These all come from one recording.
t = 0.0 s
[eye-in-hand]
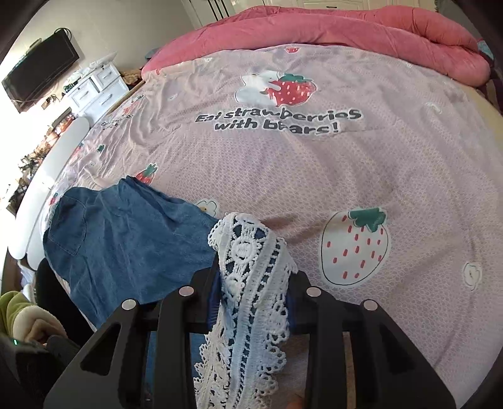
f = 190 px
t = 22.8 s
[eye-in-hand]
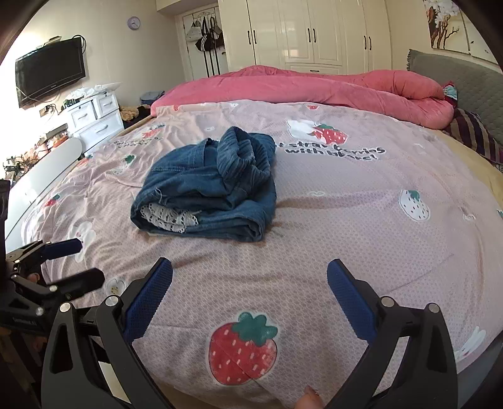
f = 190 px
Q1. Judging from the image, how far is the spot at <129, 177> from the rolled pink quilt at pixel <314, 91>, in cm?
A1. 68.4 cm

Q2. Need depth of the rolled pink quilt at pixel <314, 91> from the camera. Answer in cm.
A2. 61.1 cm

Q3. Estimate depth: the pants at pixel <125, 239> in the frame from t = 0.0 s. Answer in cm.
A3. 19.5 cm

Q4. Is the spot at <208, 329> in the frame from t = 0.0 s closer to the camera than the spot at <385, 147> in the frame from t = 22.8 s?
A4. Yes

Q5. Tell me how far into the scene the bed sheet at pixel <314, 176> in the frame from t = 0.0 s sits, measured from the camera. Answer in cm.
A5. 17.9 cm

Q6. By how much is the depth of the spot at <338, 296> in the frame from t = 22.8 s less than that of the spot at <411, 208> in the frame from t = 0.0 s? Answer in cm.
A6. 3.7 cm

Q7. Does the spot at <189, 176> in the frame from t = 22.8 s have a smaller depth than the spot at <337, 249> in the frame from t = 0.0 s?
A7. No

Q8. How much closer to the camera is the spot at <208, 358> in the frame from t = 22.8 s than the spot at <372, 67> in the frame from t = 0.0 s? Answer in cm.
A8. 13.9 cm

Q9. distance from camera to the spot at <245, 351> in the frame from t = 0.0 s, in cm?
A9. 6.9 cm

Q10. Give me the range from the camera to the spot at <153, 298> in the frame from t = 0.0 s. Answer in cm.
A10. 14.8 cm

